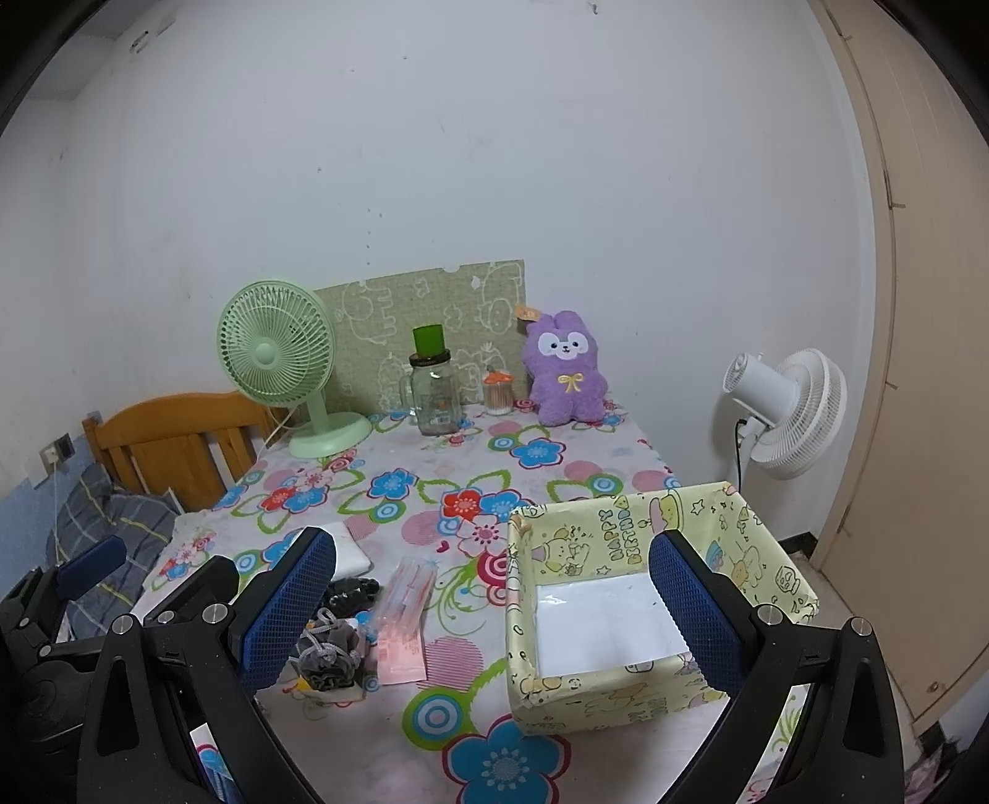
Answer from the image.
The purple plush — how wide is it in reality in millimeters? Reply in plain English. The purple plush is approximately 121 millimetres in width.
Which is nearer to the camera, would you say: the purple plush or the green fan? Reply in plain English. Between the purple plush and the green fan, the one closer to the camera is the green fan.
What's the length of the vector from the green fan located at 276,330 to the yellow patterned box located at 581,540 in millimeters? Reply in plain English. In the real scene, the green fan located at 276,330 and the yellow patterned box located at 581,540 are separated by 515 millimetres, point to point.
